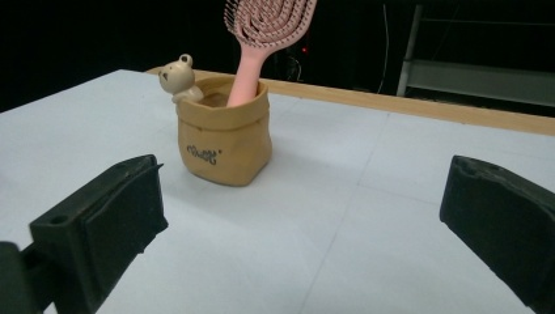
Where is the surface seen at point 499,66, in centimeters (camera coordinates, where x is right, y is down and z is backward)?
(106.2, -43.3, -134.8)

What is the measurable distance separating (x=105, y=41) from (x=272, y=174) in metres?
1.26

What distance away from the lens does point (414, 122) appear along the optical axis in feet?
1.06

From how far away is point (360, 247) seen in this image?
0.623 feet

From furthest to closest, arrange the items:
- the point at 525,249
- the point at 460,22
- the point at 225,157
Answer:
1. the point at 460,22
2. the point at 225,157
3. the point at 525,249

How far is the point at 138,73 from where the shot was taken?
21.01 inches

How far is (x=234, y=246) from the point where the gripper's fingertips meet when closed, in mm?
108

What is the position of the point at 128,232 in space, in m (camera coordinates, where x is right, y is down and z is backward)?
(-0.038, 0.019, -0.072)

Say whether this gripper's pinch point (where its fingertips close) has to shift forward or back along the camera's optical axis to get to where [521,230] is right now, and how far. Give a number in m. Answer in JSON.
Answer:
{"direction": "back", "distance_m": 0.048}

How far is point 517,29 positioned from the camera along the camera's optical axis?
126.9 cm

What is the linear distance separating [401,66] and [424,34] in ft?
0.57

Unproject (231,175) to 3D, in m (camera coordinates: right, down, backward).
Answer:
(-0.038, 0.016, -0.236)

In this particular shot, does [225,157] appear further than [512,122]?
No

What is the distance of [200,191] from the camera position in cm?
24.6

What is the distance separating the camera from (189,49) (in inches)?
55.92

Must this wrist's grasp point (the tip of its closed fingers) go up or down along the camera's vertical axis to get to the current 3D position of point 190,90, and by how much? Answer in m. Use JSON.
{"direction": "up", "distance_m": 0.058}

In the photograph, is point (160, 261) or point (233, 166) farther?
point (233, 166)

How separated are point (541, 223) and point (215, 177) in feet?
0.69

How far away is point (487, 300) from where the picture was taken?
156 mm

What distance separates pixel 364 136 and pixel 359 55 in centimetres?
144.7

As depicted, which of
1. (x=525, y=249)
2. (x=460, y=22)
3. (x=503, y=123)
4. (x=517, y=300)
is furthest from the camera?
(x=460, y=22)

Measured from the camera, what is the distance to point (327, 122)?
1.106ft

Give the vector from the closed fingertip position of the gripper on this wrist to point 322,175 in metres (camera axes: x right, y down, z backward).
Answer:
(0.032, 0.011, -0.142)

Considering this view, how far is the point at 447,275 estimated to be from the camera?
170 millimetres

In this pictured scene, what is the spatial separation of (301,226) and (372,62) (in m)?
1.55

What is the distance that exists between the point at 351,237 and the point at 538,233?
5.57 inches
